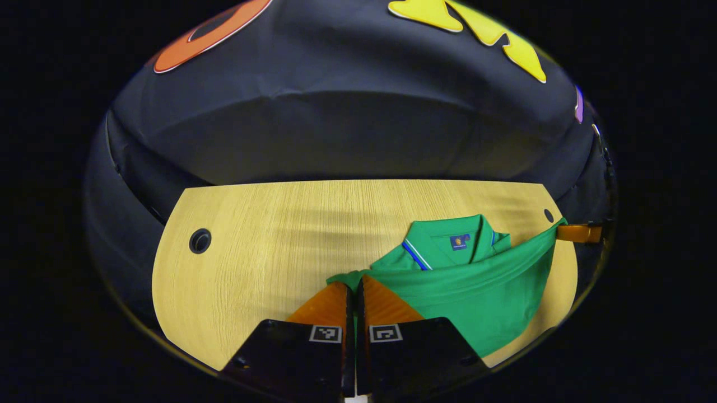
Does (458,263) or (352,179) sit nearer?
(458,263)

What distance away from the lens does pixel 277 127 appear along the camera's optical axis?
0.665 ft

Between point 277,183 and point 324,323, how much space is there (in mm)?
290

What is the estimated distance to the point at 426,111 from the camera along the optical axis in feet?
0.64

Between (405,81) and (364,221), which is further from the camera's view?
(364,221)

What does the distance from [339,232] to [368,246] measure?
48 mm

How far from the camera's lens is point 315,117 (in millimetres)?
199

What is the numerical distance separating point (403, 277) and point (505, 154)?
32.8 centimetres

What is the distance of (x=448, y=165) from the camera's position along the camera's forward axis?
294 millimetres

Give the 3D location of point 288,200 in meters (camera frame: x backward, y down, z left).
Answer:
(-0.286, -0.009, 0.116)

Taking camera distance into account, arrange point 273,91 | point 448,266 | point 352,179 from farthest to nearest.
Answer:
point 352,179, point 448,266, point 273,91

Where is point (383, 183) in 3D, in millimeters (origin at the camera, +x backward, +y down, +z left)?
(-316, -43, -48)

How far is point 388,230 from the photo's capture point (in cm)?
26.2

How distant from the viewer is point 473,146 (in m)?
0.24

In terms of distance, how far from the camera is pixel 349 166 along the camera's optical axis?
0.29 metres

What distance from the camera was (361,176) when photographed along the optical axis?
12.34 inches

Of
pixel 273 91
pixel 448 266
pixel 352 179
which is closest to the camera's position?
pixel 273 91

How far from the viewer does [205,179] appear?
0.866ft

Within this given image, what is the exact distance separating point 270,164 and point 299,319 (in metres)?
0.26

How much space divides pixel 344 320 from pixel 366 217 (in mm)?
204

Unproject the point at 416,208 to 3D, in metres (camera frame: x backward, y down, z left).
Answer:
(-0.288, 0.007, -0.099)

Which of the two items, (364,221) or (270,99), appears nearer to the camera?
(270,99)

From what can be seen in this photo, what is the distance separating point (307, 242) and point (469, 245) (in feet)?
0.83
